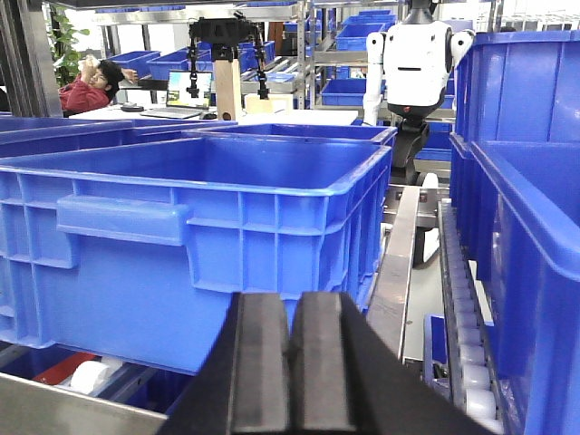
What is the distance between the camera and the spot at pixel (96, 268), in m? Approximately 0.357 m.
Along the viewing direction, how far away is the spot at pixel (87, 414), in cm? Approximately 30.8 cm.
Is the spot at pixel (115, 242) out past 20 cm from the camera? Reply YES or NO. YES.
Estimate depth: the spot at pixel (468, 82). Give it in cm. Approximately 73.8 cm.
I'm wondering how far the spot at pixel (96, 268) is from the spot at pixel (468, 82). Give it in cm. Approximately 63.9 cm.
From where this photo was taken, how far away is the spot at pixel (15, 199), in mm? Approximately 354 mm.
